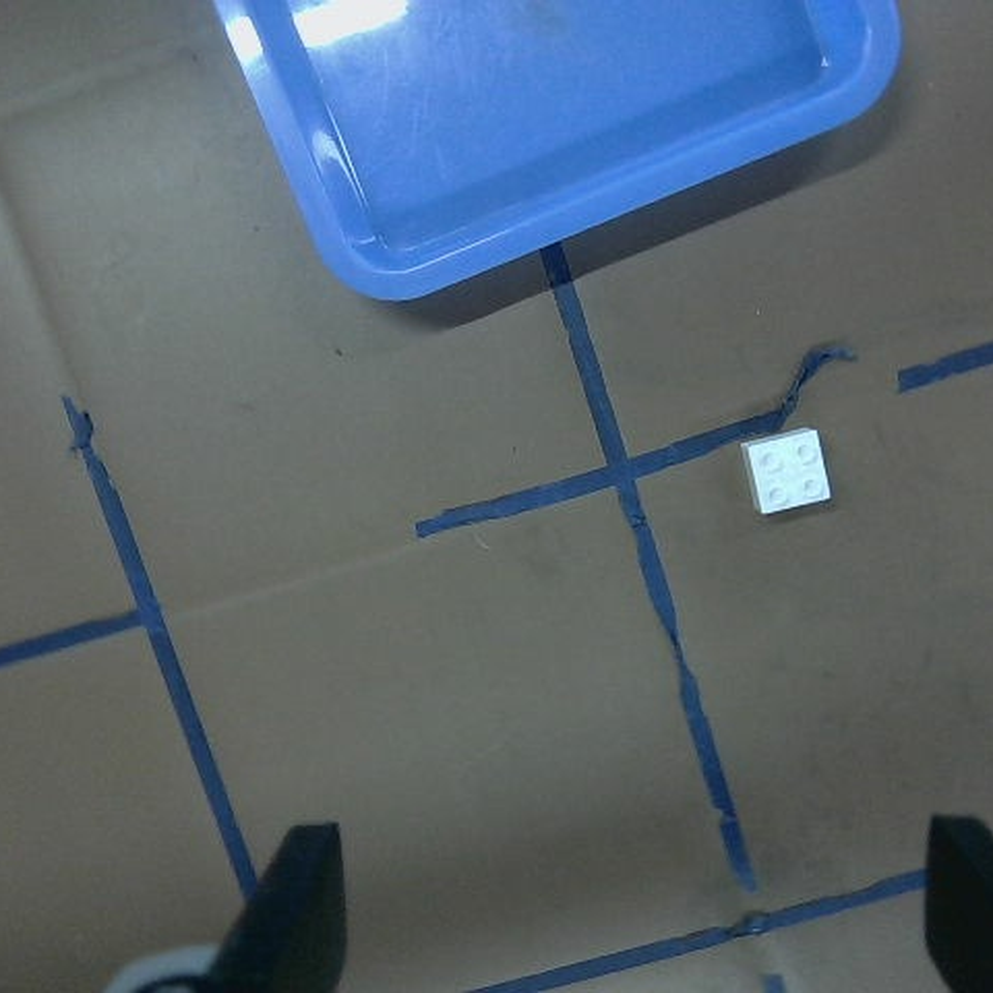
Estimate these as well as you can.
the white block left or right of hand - right
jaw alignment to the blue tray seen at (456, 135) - left by 2 inches and up by 8 inches
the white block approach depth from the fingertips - 11 inches
